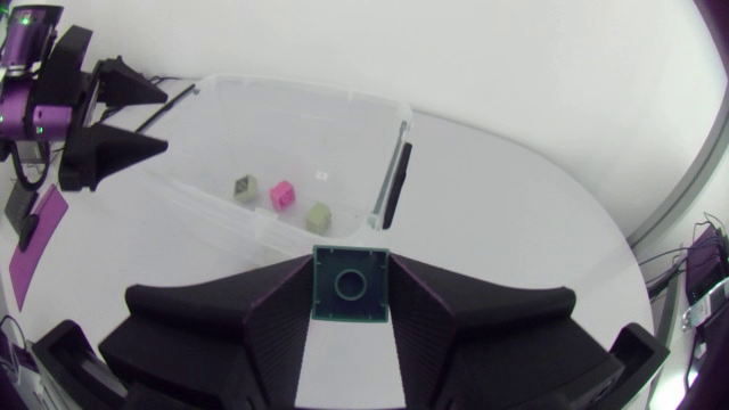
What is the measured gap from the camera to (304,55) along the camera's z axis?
550mm

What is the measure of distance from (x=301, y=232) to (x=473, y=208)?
334 millimetres

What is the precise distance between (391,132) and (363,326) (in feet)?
0.738

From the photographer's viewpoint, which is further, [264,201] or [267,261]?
[264,201]

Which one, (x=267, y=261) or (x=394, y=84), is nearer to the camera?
(x=267, y=261)

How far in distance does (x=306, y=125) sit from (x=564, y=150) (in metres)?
0.627

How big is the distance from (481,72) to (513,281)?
41.1 cm

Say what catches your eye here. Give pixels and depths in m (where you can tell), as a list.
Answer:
- teal-green duplo brick [350,283]: 0.096 m
- clear container [308,93]

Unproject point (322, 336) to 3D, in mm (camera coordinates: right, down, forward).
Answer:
(-36, 165, 263)

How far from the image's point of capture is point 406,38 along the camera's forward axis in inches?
18.06

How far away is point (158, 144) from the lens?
0.171 metres

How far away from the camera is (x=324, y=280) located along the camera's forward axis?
9.6 cm

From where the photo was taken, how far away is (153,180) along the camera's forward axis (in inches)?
6.99

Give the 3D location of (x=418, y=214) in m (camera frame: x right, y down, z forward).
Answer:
(0.097, 0.034, 0.381)

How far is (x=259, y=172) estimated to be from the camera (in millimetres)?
419

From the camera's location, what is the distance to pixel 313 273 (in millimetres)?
96

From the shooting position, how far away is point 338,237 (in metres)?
0.349

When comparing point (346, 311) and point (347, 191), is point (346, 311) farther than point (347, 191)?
No
